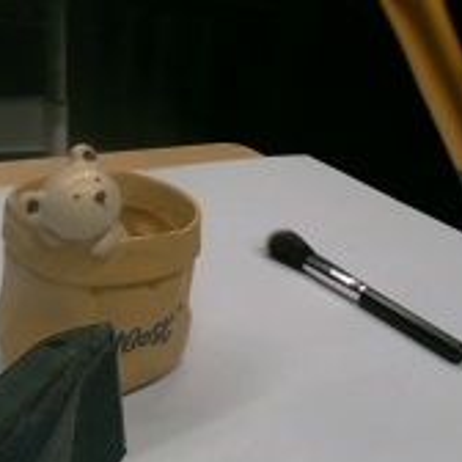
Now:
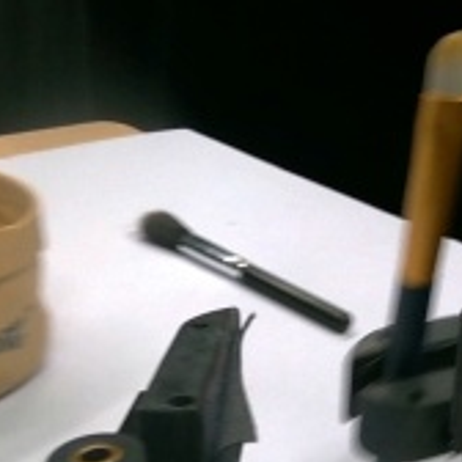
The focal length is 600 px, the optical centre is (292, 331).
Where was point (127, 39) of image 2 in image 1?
[248, 68]
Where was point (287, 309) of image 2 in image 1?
[404, 335]
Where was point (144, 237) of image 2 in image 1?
[271, 254]
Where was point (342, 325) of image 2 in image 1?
[459, 356]
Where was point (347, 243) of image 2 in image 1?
out of view
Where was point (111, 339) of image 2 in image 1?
[240, 345]
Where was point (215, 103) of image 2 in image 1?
[326, 132]
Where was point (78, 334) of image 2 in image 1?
[210, 337]
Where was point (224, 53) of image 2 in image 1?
[339, 86]
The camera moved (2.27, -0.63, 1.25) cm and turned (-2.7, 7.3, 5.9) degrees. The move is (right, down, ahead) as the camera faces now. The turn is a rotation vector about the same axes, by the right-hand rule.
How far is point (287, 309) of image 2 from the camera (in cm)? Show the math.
Match in image 1: (404, 335)
Lens distortion: small
Corrected for the turn = (404, 335) rotated by (2.7, -7.3, -5.9) degrees = (325, 299)
Parallax in x = 325 − 287 = 38 px
Pixels from centre = 325 − 292 = 33 px
Depth = (focal length × move right − pixels from centre × move ahead) ÷ parallax = (600 × 2.27 − 33 × 1.25) ÷ 38 = (1362 − 41.25) ÷ 38 = 1320.75 ÷ 38 = 34.8 cm
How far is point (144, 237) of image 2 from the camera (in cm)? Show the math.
Match in image 1: (271, 254)
Lens distortion: small
Corrected for the turn = (271, 254) rotated by (2.7, -7.3, -5.9) degrees = (184, 230)
Parallax in x = 184 − 144 = 40 px
Pixels from centre = 184 − 292 = -108 px
Depth = (focal length × move right − pixels from centre × move ahead) ÷ parallax = (600 × 2.27 − (-108) × 1.25) ÷ 40 = (1362 − (-135)) ÷ 40 = 1497 ÷ 40 = 37.4 cm
